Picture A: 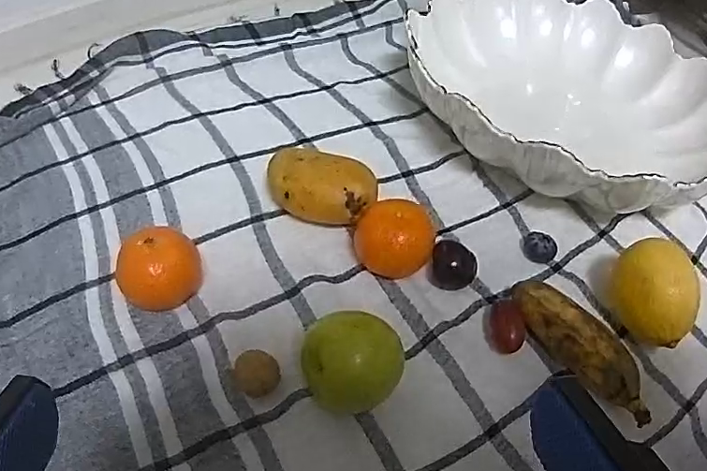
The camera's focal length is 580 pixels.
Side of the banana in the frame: right.
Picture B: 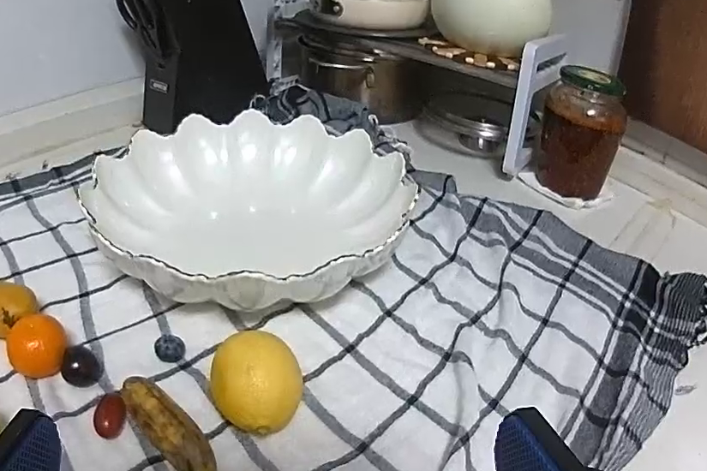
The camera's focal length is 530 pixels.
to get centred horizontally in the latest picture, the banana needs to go right.
